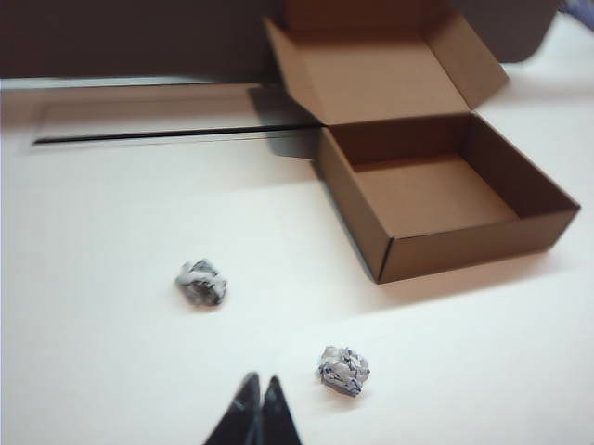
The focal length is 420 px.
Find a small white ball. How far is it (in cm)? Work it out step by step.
Pixel: (343, 369)
Edges: (320, 358), (366, 381)
Size in pixels = √((366 − 320)² + (381 − 358)²) = 51 px
Physical size ≈ 3.7 cm
Depth = focal length × physical size / size in pixels = 420 × 3.7 / 51 = 30.5 cm
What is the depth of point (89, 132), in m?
0.538
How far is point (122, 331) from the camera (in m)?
0.345
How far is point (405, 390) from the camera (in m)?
0.326
